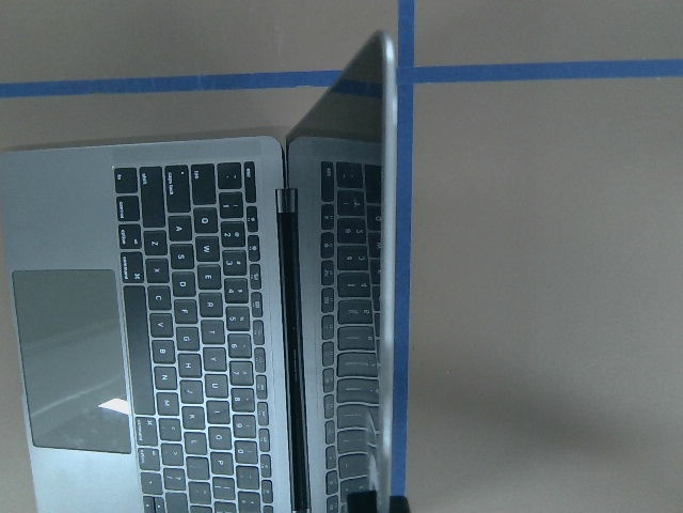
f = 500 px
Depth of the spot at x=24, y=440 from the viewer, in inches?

around 15 inches

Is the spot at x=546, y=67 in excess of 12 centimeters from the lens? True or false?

true

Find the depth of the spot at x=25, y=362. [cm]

around 37 centimeters

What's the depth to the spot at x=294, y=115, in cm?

around 32 centimeters

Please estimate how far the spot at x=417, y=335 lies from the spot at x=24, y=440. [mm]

around 314 millimeters

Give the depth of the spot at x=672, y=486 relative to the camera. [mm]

around 316 millimeters

